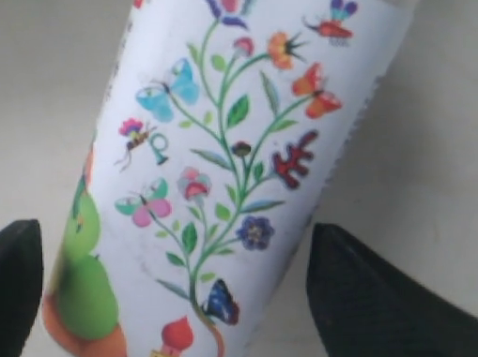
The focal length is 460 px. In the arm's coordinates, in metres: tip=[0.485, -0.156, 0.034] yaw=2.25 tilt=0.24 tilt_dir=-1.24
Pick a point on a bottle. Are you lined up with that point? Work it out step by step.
Bottle: pixel (266, 32)
Where the gripper would land: (182, 256)
Error right in the picture ≈ 0.017 m
Error up in the picture ≈ 0.058 m
Picture right, in the arm's axes = (cos(yaw), sin(yaw)) = (cos(2.25), sin(2.25)) = (-0.628, 0.778)
Picture up, in the arm's axes = (-sin(yaw), cos(yaw)) = (-0.778, -0.628)
Move = error right × picture right + error up × picture up = 0.017 × (-0.628, 0.778) + 0.058 × (-0.778, -0.628) = (-0.056, -0.023) m
New position = tip + move = (0.485, -0.156) + (-0.056, -0.023) = (0.429, -0.179) m
Distance to move = √((-0.056)² + (-0.023)²) = 0.061 m
Lined up (within 0.02 m)? 0.061 ≥ 0.02, so no
